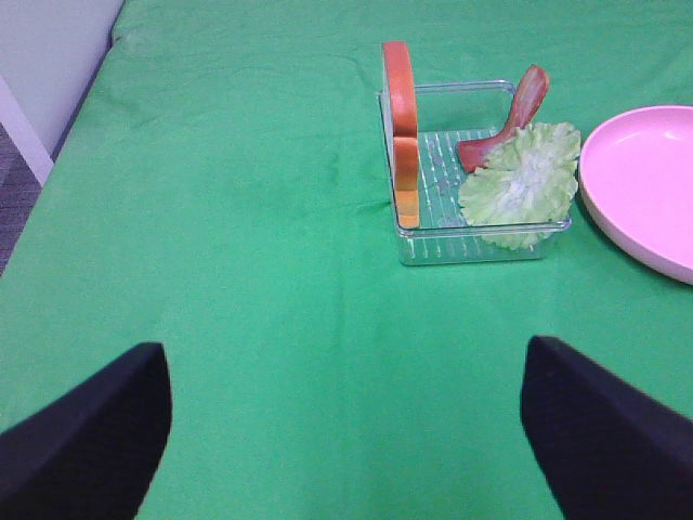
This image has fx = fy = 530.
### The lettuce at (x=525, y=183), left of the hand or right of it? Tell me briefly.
From the hand's current position, the lettuce at (x=525, y=183) is to the right.

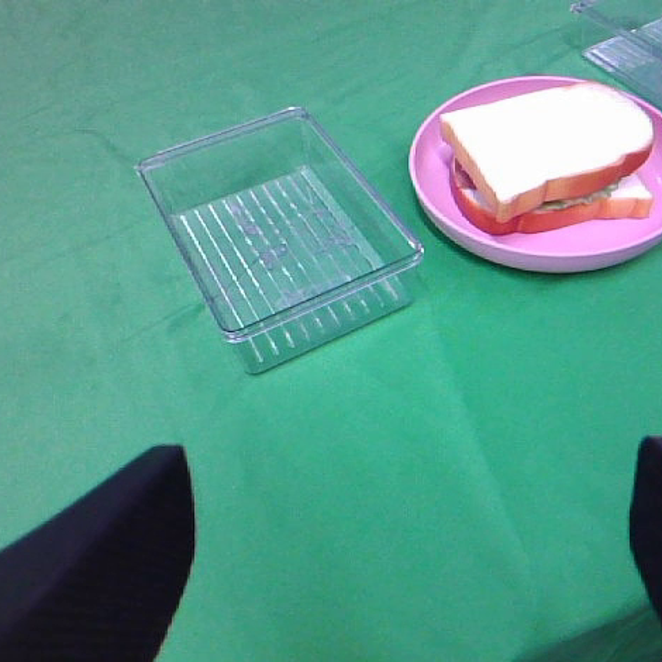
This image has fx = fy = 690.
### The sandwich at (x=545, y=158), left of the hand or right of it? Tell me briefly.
From the hand's current position, the sandwich at (x=545, y=158) is to the right.

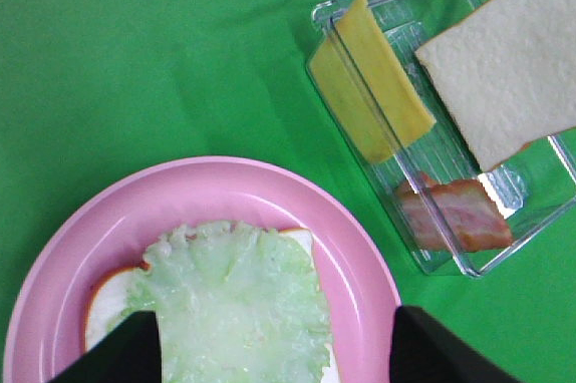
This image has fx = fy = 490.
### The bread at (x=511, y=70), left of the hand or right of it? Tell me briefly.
From the hand's current position, the bread at (x=511, y=70) is to the right.

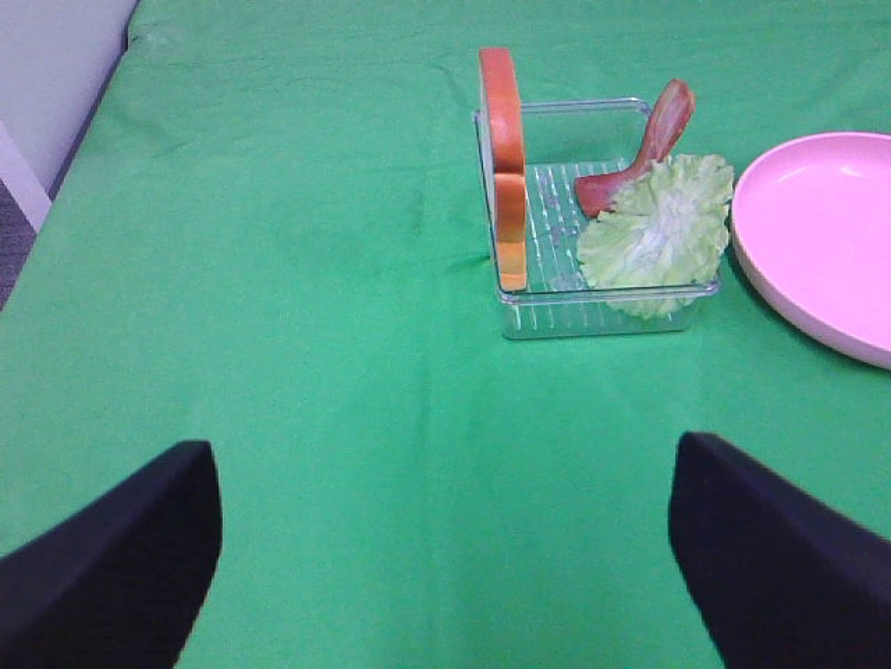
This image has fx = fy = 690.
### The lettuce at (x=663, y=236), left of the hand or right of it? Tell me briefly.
From the hand's current position, the lettuce at (x=663, y=236) is to the right.

